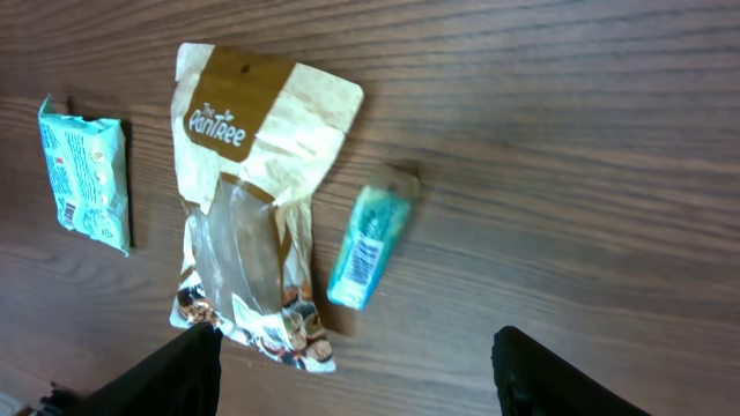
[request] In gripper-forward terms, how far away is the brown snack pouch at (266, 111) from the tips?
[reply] Roughly 14.0 centimeters.
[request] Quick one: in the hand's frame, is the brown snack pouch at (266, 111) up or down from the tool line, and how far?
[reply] 3.2 centimeters up.
